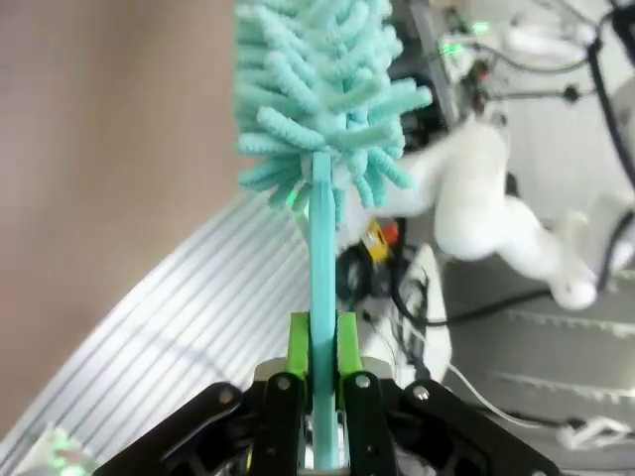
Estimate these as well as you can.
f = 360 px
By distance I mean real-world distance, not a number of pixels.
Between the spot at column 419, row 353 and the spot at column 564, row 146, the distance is 287.3 cm.
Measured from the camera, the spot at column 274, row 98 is 11.6 cm away.
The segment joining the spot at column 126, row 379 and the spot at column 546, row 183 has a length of 371.9 cm.
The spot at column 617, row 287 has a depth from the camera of 237.2 cm.
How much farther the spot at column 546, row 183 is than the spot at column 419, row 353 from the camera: 204.5 cm.
